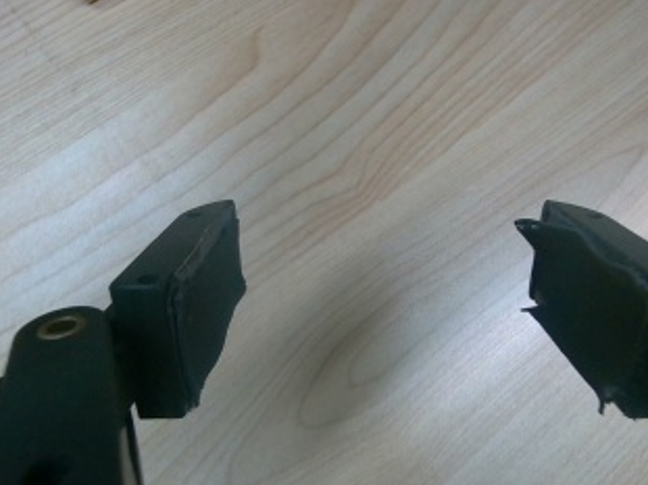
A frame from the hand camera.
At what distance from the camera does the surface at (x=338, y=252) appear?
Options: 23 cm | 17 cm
17 cm
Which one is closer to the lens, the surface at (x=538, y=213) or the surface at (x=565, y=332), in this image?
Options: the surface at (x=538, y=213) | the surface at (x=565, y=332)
the surface at (x=565, y=332)
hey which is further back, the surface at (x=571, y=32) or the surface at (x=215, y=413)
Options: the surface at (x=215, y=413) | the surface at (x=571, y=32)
the surface at (x=571, y=32)
